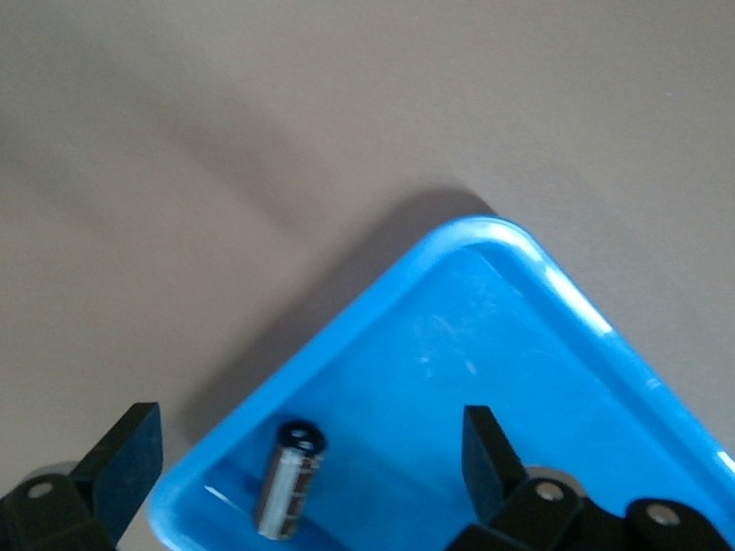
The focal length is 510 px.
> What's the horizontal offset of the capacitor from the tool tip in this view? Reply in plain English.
Should be 0.5 in left.
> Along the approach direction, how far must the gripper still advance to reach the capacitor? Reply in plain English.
4.4 in ahead.
